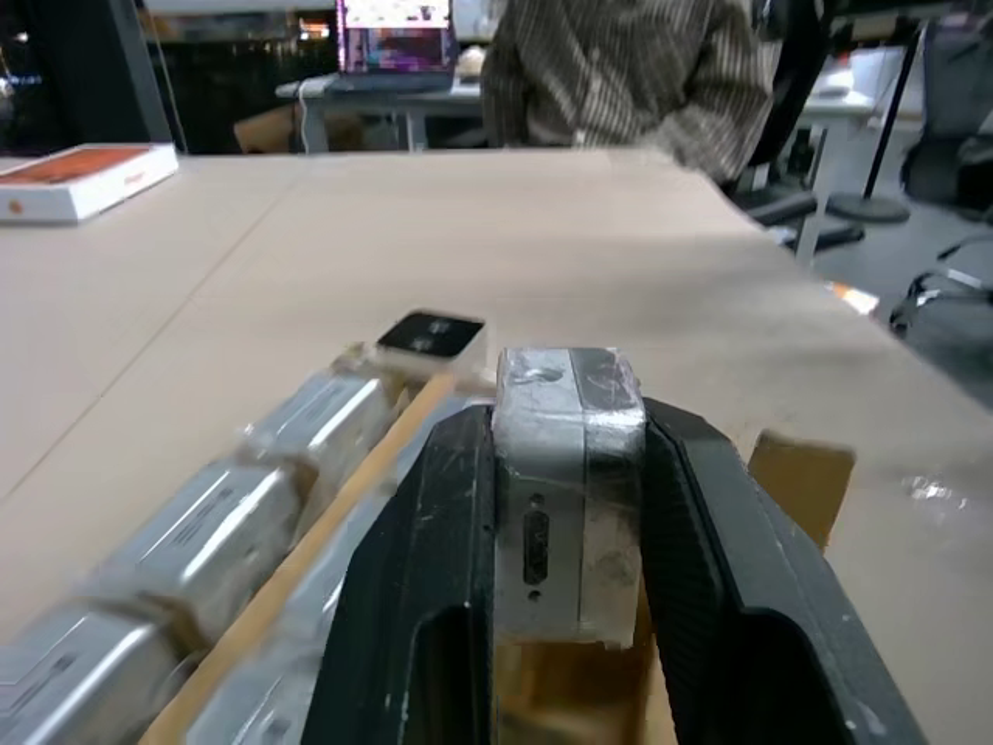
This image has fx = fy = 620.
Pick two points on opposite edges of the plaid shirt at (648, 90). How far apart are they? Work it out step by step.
Actual size ≈ 50.4 cm
Edge pixels: (483, 90), (770, 90)
Apparent size = 770 − 483 = 287 px
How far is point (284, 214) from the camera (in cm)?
49.6
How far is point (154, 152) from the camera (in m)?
0.59
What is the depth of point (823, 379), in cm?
27.7
